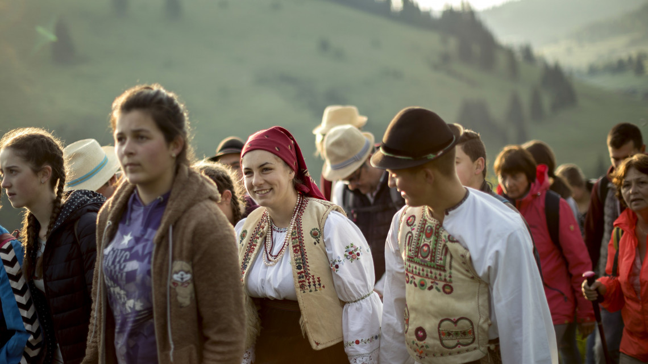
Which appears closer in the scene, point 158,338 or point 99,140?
point 158,338

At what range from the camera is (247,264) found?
9.37ft

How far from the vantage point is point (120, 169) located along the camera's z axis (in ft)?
14.4

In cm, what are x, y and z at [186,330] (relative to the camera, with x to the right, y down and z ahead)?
(-51, 55, 181)

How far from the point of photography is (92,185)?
12.2 feet

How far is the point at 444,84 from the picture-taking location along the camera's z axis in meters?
43.2

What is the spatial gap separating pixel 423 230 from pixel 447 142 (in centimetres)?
45

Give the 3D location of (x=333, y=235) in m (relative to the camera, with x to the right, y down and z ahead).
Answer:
(0.05, 0.29, 2.69)

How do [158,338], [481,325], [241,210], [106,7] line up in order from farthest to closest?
[106,7] → [241,210] → [481,325] → [158,338]

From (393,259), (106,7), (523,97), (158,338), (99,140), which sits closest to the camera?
(158,338)

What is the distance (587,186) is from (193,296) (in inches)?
256

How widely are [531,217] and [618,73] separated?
35.9 metres

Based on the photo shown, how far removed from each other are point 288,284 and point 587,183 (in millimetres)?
5687

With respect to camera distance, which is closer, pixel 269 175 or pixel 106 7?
pixel 269 175

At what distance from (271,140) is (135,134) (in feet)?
3.36

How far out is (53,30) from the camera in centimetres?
2692

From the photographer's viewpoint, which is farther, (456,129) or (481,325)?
(456,129)

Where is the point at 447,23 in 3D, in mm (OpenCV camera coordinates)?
(12382, -15883, 49156)

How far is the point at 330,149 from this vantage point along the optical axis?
5.05 meters

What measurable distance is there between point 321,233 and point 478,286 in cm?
91

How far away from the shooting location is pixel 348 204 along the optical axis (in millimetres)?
5055

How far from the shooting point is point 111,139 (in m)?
24.8

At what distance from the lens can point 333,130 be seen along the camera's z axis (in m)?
5.26
